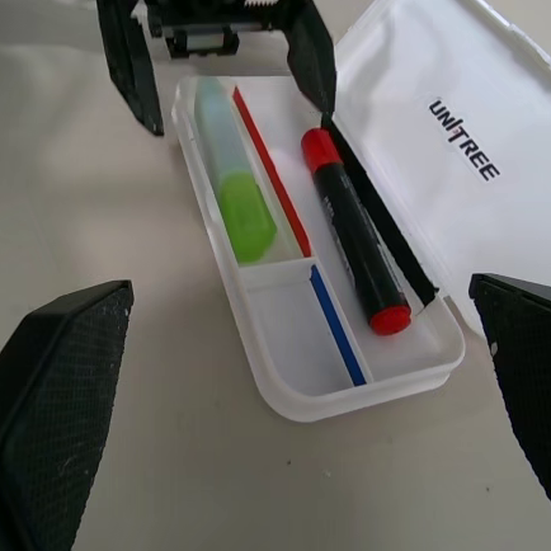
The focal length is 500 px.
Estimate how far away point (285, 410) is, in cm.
17.7
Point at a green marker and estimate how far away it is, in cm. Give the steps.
Pixel: (243, 208)
Edge pixels: (210, 176), (248, 162)
Span in the image = √((248 − 210)² + (176 − 162)²) = 40 px
True span ≈ 1.9 cm
Depth = focal length × true span ÷ span in the image = 500 × 1.9 ÷ 40 = 23.8 cm
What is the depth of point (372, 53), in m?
0.279
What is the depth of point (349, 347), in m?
0.197
